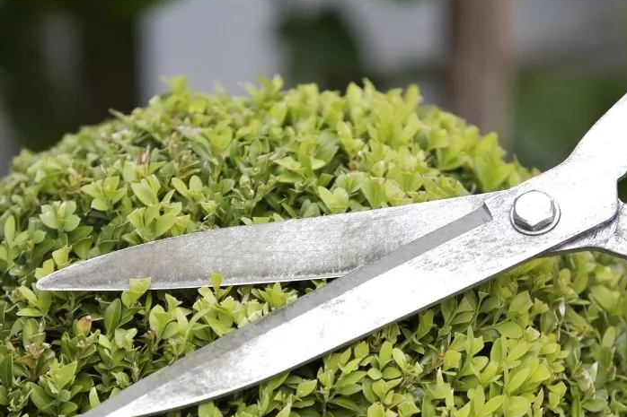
<question>Find the distance between pixel [51, 237] and the pivot bolt at [534, 212].</question>
<answer>22.6 centimeters.</answer>
<question>the depth at the metal shear blade at [388, 258]?</question>
<answer>60.9 centimeters.</answer>
<question>Find the distance between pixel [331, 117] and the camera.</question>
<answer>68.7 centimeters.</answer>
<question>Between the metal shear blade at [388, 258] and pixel [288, 170], how far is it?</question>
<answer>7.5 centimeters.</answer>
